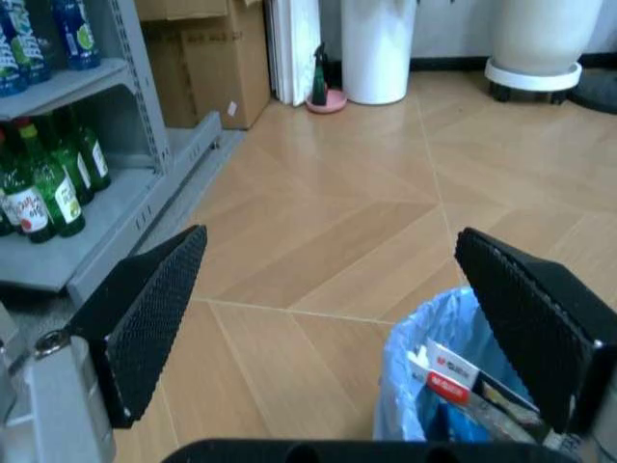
Q1. Which has the lower depth value, pixel x=131, y=48 or pixel x=402, y=366?
A1. Pixel x=402, y=366

Q2. Which has the lower depth value, pixel x=328, y=152 or pixel x=496, y=99?
A2. Pixel x=328, y=152

Q3. Which has the lower depth value, pixel x=40, y=174 or pixel x=294, y=398?
A3. Pixel x=294, y=398

Q4. Along the viewing direction, how far away is pixel x=565, y=27?
A4. About 129.6 centimetres

